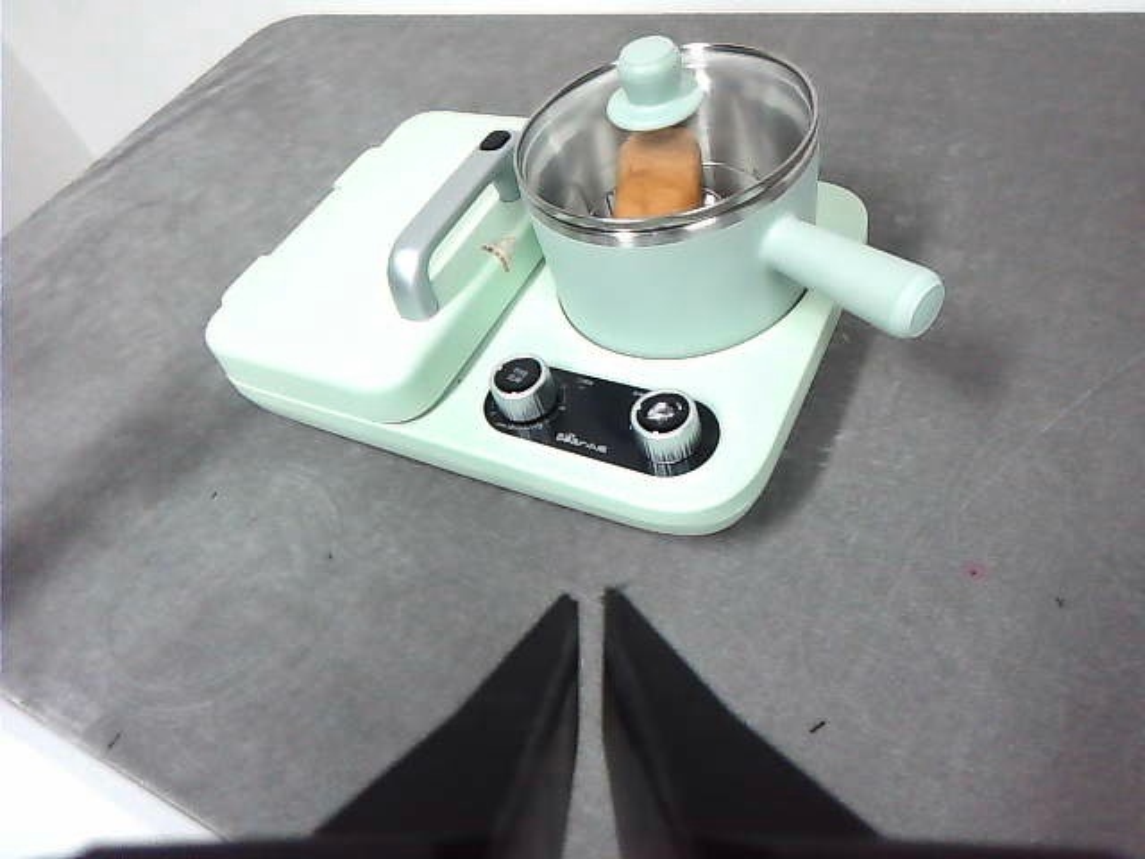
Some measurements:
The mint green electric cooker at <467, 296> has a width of 0.284 m.
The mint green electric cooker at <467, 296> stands 0.177 m high.
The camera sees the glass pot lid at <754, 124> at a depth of 0.434 m.
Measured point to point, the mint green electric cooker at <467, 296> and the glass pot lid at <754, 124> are 0.184 m apart.
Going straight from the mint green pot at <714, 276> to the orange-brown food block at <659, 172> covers 0.064 m.
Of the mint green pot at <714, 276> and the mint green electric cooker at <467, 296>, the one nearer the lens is the mint green pot.
